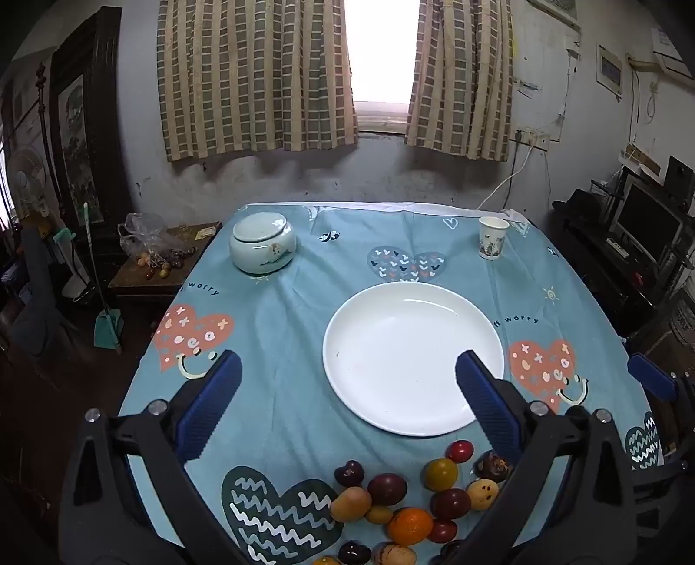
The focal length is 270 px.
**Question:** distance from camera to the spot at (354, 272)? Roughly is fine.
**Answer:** Close to 20 in.

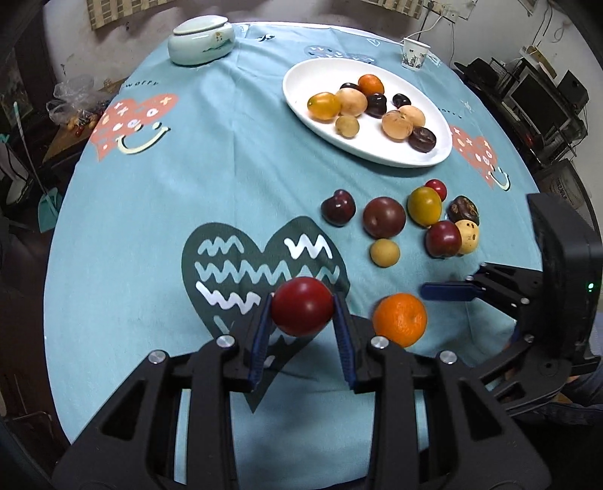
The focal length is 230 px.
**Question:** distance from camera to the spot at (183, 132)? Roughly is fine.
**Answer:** Close to 9 in.

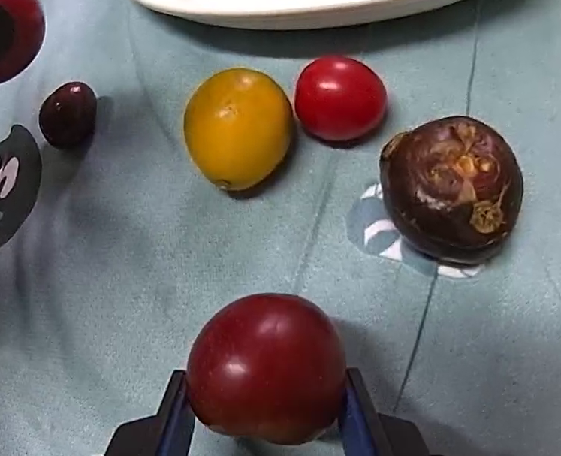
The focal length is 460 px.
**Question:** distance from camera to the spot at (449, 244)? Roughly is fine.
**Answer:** Close to 5 in.

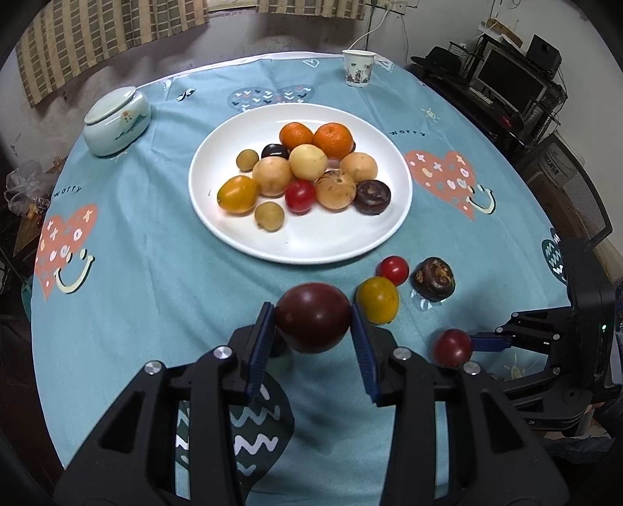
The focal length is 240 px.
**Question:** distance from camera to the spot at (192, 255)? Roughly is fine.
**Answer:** Close to 8 in.

